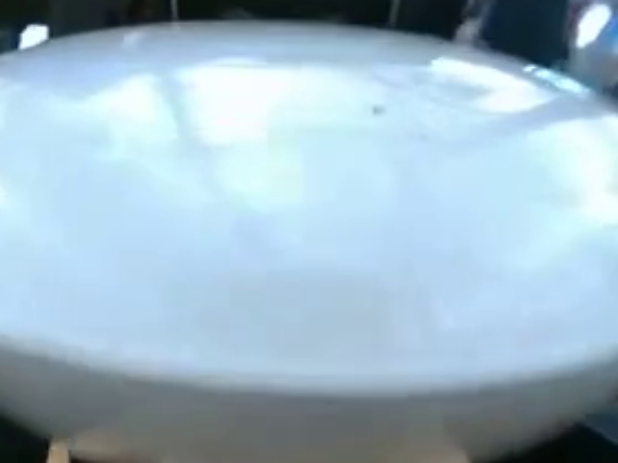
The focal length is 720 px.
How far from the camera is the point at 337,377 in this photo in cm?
6.0

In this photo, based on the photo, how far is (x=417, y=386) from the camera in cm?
6.1

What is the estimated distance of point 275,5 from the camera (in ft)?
0.454

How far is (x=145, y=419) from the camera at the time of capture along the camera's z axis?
6.1cm

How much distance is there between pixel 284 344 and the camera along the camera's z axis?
0.061m
